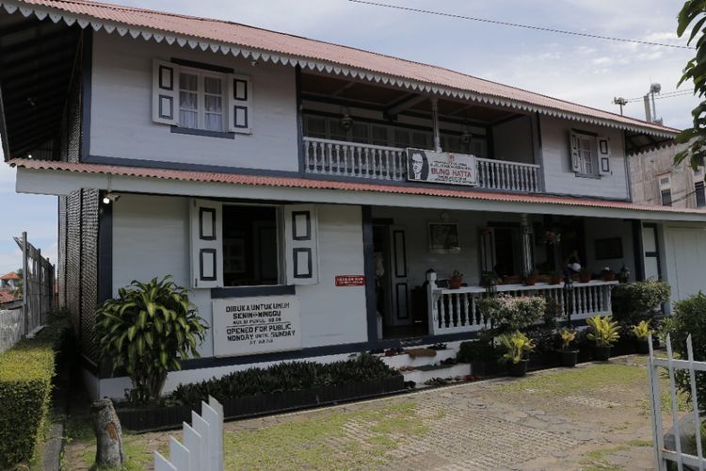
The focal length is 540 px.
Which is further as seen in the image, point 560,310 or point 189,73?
point 560,310

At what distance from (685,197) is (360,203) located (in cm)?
2690

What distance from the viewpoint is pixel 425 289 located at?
12.5 metres

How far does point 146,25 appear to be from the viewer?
809 centimetres

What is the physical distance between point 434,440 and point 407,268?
24.6ft

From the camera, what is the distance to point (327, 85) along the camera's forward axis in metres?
11.6

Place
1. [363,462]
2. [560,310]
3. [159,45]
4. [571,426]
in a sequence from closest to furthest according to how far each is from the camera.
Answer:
[363,462] → [571,426] → [159,45] → [560,310]

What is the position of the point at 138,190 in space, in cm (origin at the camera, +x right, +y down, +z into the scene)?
(-296, -62, 745)

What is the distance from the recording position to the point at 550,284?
12.4 meters

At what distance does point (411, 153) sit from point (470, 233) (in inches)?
164

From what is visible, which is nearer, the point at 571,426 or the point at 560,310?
the point at 571,426

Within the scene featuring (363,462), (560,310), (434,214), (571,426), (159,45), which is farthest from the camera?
(434,214)

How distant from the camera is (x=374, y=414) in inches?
290

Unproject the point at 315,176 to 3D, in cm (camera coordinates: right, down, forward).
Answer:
(-70, -111, 1016)

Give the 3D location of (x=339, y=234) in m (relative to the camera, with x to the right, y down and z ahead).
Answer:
(-0.25, -0.03, 9.95)

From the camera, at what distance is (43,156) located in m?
16.2

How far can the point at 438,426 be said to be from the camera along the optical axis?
6.76m

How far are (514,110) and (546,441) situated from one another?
27.4ft

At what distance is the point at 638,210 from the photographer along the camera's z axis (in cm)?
1351

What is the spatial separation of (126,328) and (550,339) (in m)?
7.91

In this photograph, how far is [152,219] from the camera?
27.2 ft

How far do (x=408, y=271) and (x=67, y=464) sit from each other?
9.24m

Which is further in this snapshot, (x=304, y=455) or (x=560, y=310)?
(x=560, y=310)
